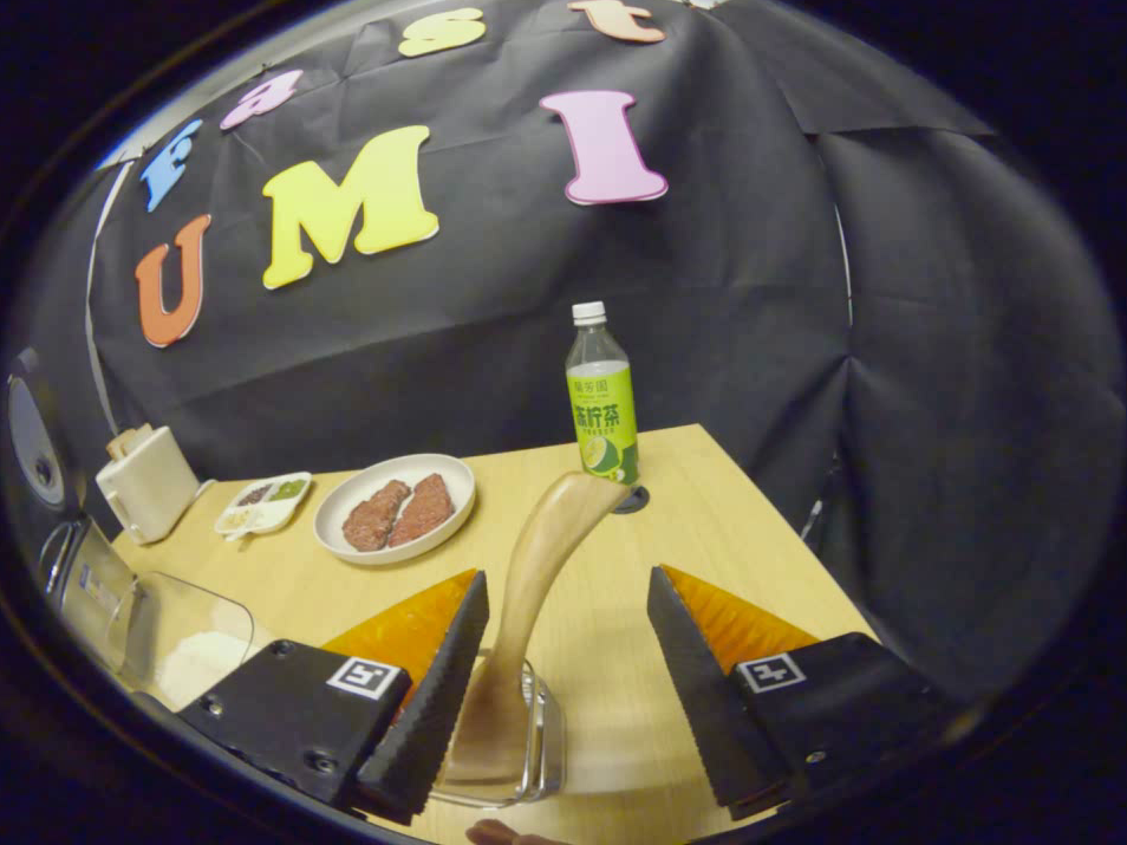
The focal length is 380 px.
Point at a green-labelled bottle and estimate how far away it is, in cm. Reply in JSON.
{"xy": [601, 403], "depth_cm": 34.1}
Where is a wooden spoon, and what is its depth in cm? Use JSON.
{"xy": [541, 560], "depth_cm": 13.9}
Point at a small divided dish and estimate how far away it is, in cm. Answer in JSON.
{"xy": [262, 502], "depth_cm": 42.9}
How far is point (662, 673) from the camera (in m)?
0.189
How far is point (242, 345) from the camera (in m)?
0.511
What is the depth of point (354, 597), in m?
0.277
